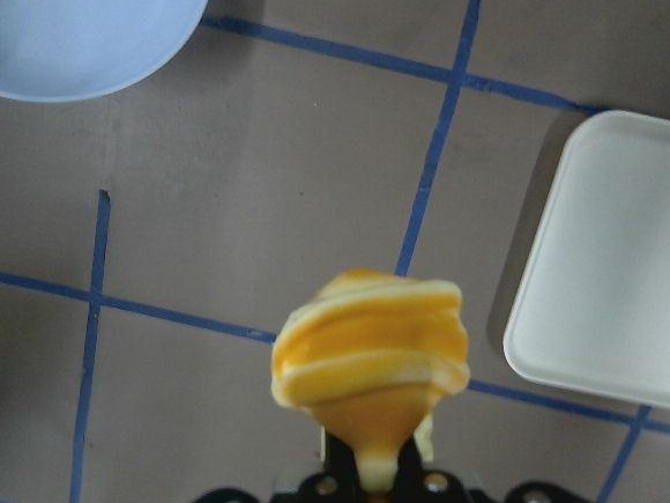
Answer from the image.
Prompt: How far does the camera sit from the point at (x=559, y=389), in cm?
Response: 46.5cm

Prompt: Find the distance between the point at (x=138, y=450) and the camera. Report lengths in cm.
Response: 49.8cm

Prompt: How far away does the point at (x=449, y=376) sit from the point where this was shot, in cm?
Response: 14.4cm

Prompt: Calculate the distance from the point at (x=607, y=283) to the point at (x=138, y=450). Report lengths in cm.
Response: 43.6cm

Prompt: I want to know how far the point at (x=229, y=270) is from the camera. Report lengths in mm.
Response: 442mm

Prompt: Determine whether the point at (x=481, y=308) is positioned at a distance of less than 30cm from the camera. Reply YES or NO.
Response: NO

